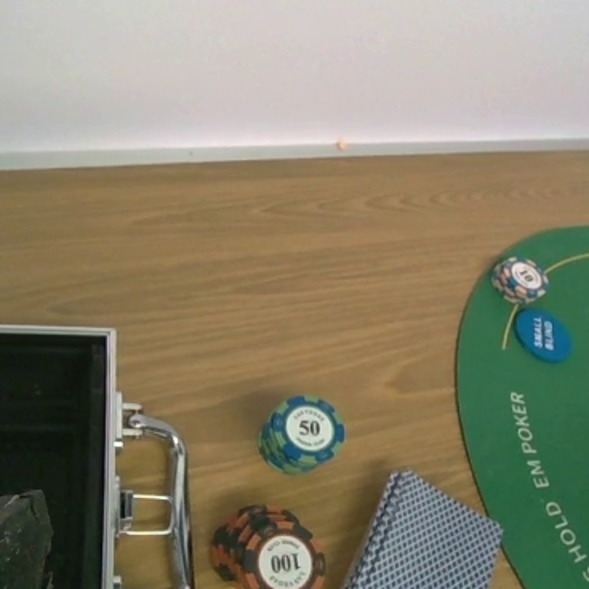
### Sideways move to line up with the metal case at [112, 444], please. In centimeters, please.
Left: 10.9 centimeters

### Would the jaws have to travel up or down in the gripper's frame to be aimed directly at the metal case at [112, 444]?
Down

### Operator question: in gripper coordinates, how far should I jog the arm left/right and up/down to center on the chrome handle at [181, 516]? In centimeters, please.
Left: 7.7 centimeters / down: 16.6 centimeters

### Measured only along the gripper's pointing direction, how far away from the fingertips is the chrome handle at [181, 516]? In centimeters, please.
Around 17.5 centimeters

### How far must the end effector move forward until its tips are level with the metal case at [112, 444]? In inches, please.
Around 7.2 inches

